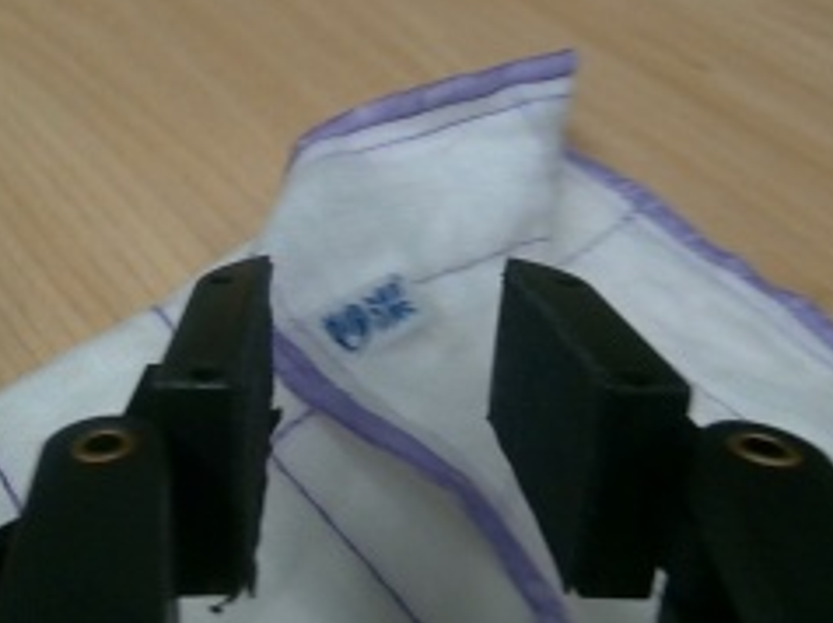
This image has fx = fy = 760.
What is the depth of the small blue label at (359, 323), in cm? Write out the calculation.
True size ≈ 2.2 cm
Edge pixels: (332, 340), (407, 295)
Size in the image = sqrt((407 - 332)^2 + (340 - 295)^2) = 87 px
Depth = focal length * true size / size in the image = 760 * 2.2 / 87 = 19.2 cm
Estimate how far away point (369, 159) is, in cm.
20.5
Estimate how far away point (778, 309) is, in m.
0.190
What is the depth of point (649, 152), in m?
0.225
